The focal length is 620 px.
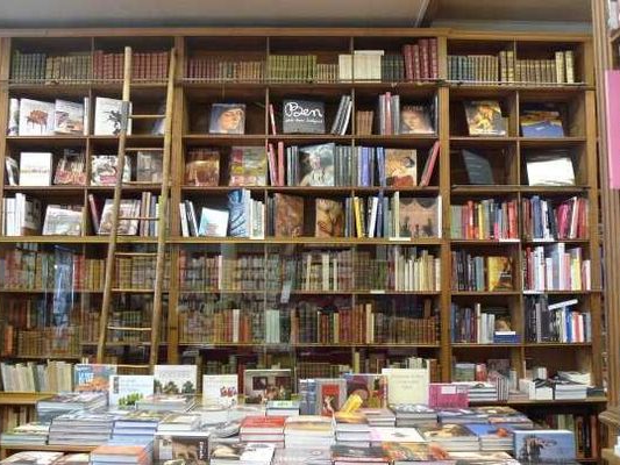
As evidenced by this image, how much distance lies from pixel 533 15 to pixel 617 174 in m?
3.58

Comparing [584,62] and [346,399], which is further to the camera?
[584,62]

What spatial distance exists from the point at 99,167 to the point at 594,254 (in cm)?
387

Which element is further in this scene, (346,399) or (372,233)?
(372,233)

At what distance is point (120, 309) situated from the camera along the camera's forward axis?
15.1 ft

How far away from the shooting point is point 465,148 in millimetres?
5006

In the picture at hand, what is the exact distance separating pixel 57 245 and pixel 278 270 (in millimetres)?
1710

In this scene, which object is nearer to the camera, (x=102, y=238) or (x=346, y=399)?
(x=346, y=399)

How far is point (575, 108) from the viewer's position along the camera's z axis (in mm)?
4973

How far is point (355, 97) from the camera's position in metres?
4.93

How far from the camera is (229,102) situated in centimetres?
496

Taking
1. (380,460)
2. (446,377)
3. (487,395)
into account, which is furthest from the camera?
(446,377)

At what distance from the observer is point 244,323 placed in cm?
455

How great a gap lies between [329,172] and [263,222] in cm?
64

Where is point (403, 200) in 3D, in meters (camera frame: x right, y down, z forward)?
(0.72, -0.25, 4.77)

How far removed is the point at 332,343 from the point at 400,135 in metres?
1.66

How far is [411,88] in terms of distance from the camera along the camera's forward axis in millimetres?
4809

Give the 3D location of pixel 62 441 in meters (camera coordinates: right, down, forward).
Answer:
(-1.07, 0.90, 2.64)

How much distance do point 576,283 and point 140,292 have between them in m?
3.28

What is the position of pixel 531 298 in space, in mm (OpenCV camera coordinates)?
(1673, 498, 4718)

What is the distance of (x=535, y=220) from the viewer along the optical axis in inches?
188

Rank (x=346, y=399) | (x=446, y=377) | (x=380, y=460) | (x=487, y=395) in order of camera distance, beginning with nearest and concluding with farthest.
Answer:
(x=380, y=460)
(x=346, y=399)
(x=487, y=395)
(x=446, y=377)

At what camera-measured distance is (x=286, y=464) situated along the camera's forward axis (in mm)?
2233
